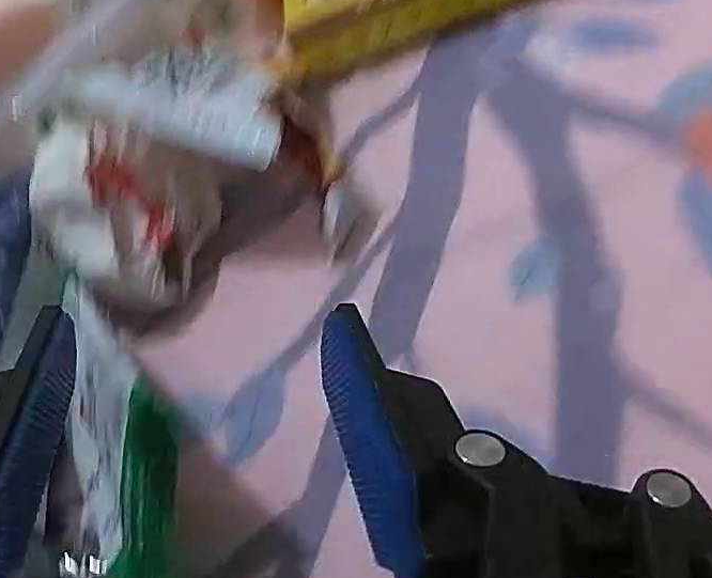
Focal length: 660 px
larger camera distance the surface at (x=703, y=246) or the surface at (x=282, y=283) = surface at (x=282, y=283)
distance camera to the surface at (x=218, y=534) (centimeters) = 15.8
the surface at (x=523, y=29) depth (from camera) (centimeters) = 22.2
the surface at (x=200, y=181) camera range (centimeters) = 19.8
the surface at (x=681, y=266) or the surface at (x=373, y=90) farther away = surface at (x=373, y=90)
